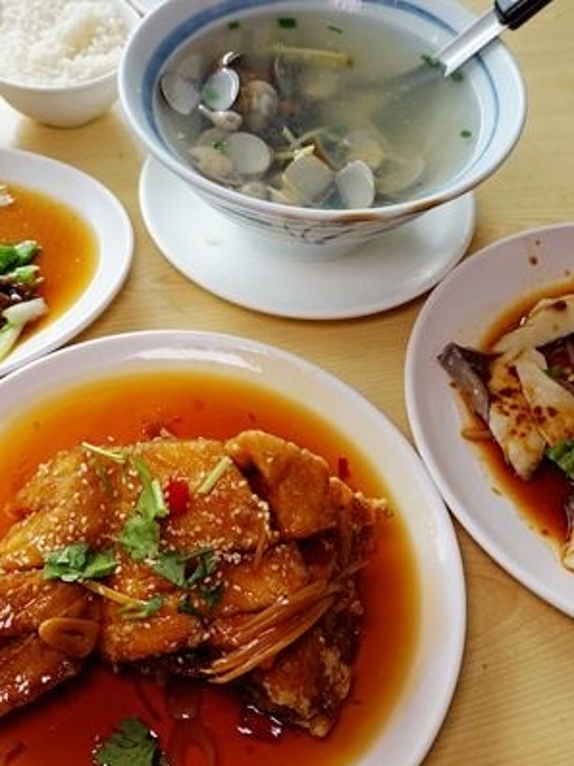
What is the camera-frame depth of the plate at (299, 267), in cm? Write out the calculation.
Opposite edges: (138, 202), (473, 240)
Actual span across the view: about 21.0 cm
Span in the image = sqrt((473 - 138)^2 + (240 - 202)^2) = 337 px
Focal length: about 830 px
Depth = focal length * actual span / span in the image = 830 * 21.0 / 337 = 51.7 cm
